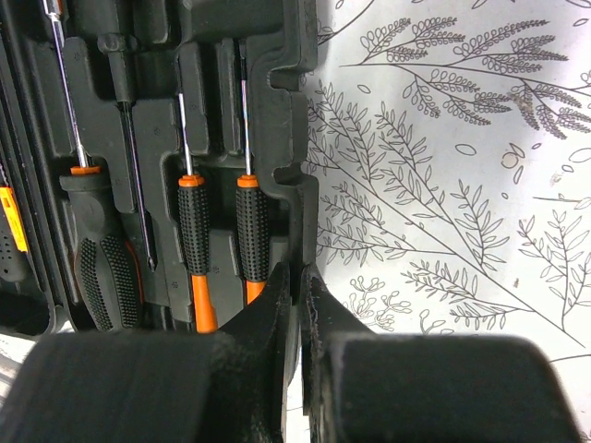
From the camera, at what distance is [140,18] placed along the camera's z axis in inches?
5.55

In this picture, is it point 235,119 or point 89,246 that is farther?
point 89,246

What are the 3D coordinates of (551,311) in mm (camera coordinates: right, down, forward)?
(105, 36, 149)

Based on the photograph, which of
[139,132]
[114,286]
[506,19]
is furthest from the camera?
[114,286]

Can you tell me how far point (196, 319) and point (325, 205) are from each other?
0.273 ft

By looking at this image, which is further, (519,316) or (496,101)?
(519,316)

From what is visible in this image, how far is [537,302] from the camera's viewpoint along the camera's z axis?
0.15 metres

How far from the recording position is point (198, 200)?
152 millimetres

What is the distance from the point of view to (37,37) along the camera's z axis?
0.15 meters

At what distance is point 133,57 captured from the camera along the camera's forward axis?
0.15 m

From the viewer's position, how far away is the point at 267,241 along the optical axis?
150 millimetres

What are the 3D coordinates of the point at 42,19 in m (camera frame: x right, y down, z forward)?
(-0.109, -0.088, 0.153)

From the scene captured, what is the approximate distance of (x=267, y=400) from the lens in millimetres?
56

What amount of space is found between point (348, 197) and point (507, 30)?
3.33 inches

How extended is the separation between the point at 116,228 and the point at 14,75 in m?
0.08

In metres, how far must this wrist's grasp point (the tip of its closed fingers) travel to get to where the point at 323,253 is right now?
0.03

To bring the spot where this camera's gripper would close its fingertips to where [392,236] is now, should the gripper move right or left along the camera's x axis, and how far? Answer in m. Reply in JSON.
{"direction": "right", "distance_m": 0.043}

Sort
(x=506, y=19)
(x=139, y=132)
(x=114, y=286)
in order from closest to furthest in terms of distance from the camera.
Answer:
1. (x=506, y=19)
2. (x=139, y=132)
3. (x=114, y=286)

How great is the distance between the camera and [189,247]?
0.16 metres

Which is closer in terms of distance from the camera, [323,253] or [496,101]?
[496,101]

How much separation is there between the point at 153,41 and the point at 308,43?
64 mm

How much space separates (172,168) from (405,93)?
0.332 feet

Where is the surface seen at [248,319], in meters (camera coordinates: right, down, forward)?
(-0.012, 0.023, 0.086)

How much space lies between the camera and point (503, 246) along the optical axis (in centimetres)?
14.8

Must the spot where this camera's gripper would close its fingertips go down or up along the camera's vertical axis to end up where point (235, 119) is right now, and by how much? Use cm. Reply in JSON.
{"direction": "up", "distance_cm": 5.9}

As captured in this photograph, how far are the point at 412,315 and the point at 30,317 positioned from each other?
0.22 meters

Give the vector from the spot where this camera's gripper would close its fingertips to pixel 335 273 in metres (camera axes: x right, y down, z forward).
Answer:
(0.019, 0.005, 0.028)
